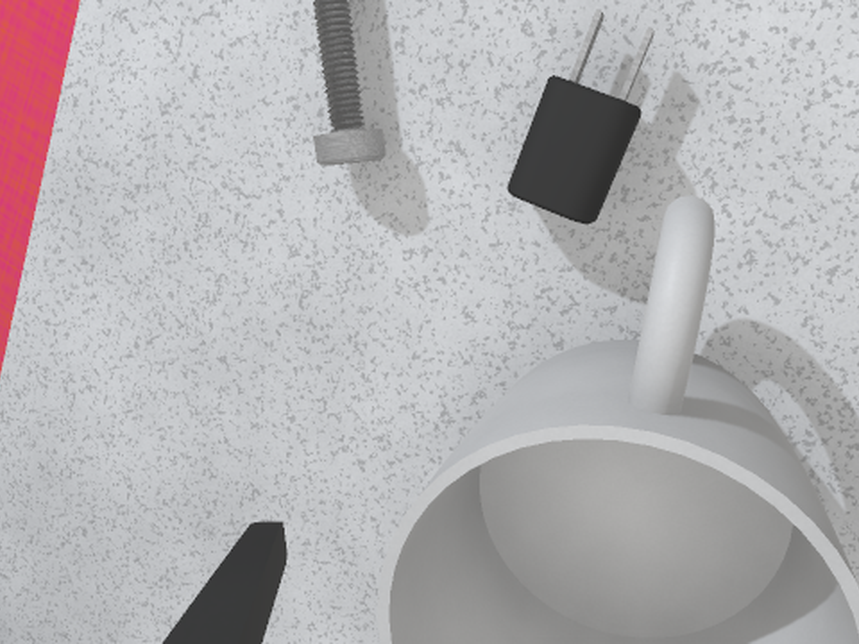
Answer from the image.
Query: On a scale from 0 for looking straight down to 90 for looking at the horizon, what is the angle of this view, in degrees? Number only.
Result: 23
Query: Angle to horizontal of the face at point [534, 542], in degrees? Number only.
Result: 0
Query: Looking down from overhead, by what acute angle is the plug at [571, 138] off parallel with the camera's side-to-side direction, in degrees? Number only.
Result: 70
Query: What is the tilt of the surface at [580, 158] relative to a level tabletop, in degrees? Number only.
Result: 1
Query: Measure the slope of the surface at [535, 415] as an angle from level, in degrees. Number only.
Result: 90
